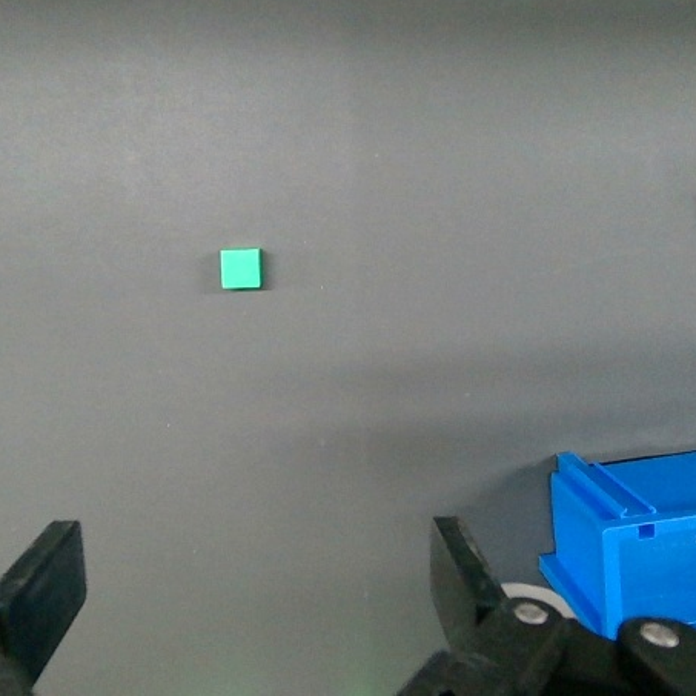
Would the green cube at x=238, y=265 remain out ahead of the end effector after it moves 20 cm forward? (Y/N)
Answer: Y.
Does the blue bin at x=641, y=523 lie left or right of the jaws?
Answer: right
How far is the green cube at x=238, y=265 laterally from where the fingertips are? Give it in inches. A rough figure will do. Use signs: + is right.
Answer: -2
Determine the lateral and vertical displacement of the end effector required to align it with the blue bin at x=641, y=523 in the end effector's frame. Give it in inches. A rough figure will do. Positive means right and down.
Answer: 11, 5
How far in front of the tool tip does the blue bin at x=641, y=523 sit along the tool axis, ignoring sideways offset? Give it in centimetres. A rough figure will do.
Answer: 31
